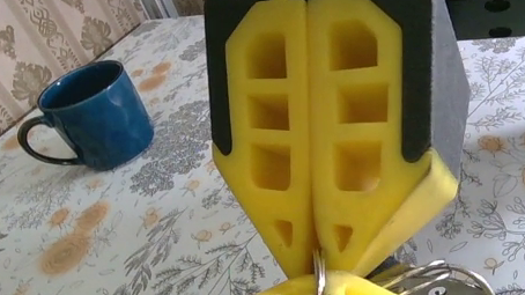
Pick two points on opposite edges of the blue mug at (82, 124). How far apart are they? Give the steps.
True size ≈ 11.0 cm
Endpoints: (59, 78), (105, 170)
Size in the image = √((105 - 59)² + (170 - 78)²) = 103 px
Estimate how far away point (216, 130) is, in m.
0.104
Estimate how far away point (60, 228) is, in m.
0.415
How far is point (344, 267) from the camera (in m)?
0.093
